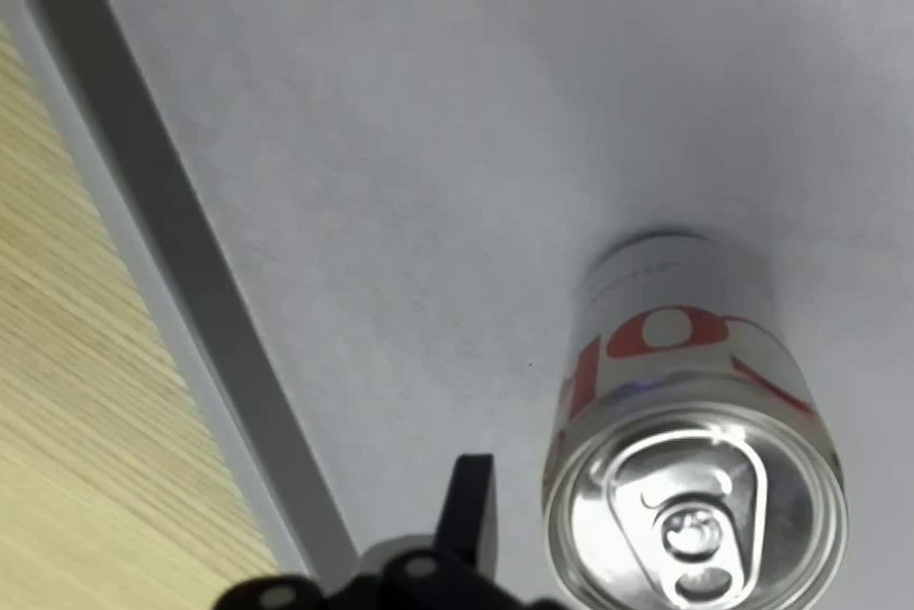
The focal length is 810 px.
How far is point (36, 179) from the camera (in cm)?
23.7
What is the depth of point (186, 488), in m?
0.282
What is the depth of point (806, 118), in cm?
21.1
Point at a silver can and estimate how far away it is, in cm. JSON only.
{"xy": [692, 433], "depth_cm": 13.8}
